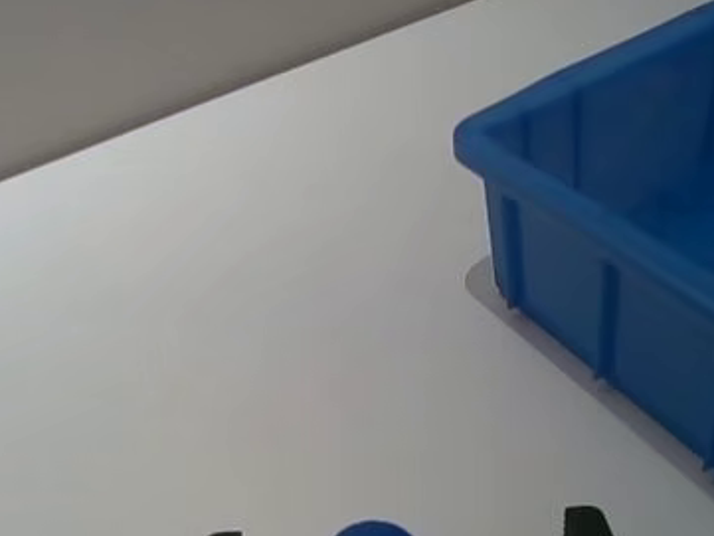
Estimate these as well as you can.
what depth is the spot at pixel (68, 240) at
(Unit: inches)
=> 14.1 in
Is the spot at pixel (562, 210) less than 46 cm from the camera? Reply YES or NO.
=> YES
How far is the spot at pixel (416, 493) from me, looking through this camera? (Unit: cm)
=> 24.1 cm
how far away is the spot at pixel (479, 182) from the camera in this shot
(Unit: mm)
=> 359 mm
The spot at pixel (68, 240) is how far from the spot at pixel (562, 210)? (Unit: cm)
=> 23.5 cm
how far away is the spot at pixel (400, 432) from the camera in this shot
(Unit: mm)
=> 260 mm
